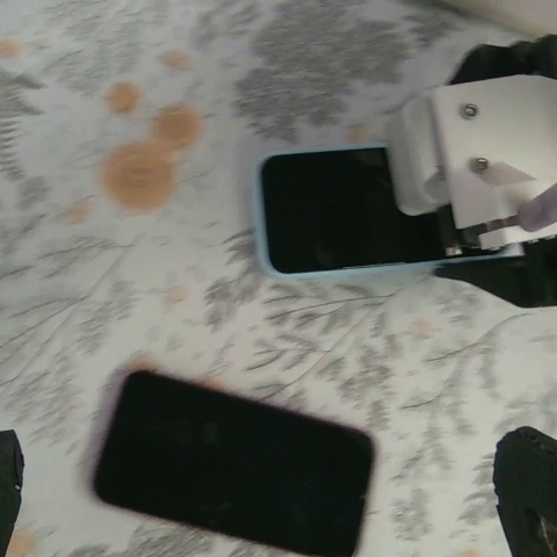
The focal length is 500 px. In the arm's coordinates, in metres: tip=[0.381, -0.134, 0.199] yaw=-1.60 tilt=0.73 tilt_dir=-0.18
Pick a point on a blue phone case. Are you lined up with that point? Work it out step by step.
Blue phone case: pixel (410, 267)
Going straight down, the gripper lands at: (212, 436)
Error right in the picture ≈ 0.109 m
Error up in the picture ≈ 0.091 m
Picture right, in the arm's axes = (cos(yaw), sin(yaw)) = (cos(-1.60), sin(-1.60)) = (-0.029, -1.000)
Picture up, in the arm's axes = (-sin(yaw), cos(yaw)) = (1.000, -0.029)
Move = error right × picture right + error up × picture up = 0.109 × (-0.029, -1.000) + 0.091 × (1.000, -0.029) = (0.088, -0.112) m
Goal = tip + move = (0.381, -0.134) + (0.088, -0.112) = (0.469, -0.246) m
Length of the move = √(0.088² + (-0.112)²) = 0.142 m
Lined up (within 0.02 m)? 0.142 ≥ 0.02, so no
